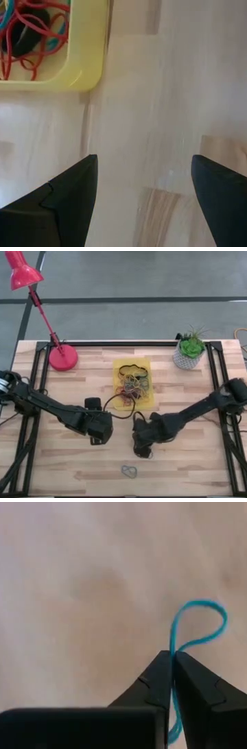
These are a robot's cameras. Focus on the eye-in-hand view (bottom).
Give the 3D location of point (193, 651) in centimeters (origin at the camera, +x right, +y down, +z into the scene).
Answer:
(3.9, 1.4, 12.1)

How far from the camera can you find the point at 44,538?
13.8 centimetres

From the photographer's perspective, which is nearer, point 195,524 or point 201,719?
point 201,719

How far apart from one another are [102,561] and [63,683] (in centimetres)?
7.5

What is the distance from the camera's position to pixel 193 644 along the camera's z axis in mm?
121

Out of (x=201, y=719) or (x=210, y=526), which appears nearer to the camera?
(x=201, y=719)

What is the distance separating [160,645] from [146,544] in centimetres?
5.7

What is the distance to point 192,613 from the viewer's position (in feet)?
0.40

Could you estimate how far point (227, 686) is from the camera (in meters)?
0.07

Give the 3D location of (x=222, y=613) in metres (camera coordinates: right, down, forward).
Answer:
(0.054, -0.007, 0.117)

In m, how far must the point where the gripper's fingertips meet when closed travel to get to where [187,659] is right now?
0.01

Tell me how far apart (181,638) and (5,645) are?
10.7 centimetres

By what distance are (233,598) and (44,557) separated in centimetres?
11.1

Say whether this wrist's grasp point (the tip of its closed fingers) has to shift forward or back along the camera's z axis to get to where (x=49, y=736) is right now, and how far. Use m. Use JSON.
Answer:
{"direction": "back", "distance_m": 0.068}

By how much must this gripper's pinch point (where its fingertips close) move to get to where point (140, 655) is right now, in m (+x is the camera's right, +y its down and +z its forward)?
(-0.016, -0.001, 0.022)

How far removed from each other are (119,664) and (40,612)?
0.06 meters

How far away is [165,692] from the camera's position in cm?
6.6

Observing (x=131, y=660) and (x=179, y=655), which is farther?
(x=131, y=660)

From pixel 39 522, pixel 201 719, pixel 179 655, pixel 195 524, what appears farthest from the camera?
pixel 39 522

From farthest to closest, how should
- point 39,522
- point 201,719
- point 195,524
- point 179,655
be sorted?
point 39,522 → point 195,524 → point 179,655 → point 201,719

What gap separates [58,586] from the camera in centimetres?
13.8

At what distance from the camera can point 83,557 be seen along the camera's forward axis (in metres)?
0.13

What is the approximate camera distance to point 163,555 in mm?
122

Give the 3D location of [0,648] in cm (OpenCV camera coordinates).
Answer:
(-7.4, 1.4, 14.8)

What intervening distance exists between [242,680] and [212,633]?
0.102 ft

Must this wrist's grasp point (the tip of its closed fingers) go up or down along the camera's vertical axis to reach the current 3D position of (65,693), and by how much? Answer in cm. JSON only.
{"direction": "down", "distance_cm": 2.2}

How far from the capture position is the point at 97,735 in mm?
37
